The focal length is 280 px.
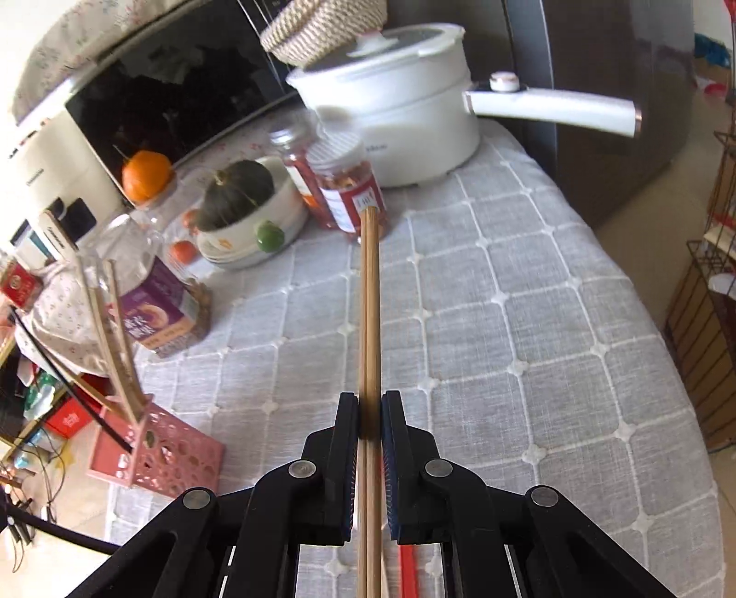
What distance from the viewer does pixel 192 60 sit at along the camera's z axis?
387 mm

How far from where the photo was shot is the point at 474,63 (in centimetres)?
44.6

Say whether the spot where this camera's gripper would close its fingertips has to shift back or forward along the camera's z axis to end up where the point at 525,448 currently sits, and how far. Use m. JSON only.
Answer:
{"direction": "forward", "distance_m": 0.078}

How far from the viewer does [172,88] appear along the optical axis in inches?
15.93

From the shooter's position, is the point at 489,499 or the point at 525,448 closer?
the point at 489,499

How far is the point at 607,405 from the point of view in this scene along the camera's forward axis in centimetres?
19.9

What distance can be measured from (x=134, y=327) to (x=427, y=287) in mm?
338

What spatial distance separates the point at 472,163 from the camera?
41.5 centimetres

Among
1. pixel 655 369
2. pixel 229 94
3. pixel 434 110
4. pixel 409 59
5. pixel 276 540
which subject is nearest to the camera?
pixel 276 540

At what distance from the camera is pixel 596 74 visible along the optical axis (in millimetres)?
366

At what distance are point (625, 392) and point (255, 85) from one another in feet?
2.18

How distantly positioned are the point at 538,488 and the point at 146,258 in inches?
14.91

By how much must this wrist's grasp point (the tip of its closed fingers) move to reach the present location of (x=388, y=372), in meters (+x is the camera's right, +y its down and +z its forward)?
(0.015, 0.017, 0.154)

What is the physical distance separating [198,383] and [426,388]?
251mm

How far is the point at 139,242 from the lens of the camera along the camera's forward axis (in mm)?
299

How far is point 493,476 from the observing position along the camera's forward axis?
204 millimetres

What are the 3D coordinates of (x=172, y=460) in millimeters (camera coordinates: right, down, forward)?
(-159, 122, 220)

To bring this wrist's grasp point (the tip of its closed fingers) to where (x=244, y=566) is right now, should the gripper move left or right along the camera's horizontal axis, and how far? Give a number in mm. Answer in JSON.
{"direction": "left", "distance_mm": 24}

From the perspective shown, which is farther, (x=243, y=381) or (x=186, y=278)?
(x=186, y=278)

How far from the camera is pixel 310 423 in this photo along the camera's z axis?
0.903 ft

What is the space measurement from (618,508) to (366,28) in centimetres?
51.9

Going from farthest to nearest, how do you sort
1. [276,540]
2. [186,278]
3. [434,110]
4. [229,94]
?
[229,94] → [186,278] → [434,110] → [276,540]

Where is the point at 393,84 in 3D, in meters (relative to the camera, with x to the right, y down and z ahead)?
(0.025, -0.238, 0.303)

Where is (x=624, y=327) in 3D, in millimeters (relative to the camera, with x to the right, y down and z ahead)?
(215, 15, 227)

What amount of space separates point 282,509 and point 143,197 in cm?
50.0

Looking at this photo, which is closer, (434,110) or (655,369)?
(655,369)

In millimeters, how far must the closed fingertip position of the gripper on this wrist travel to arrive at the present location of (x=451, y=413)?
137
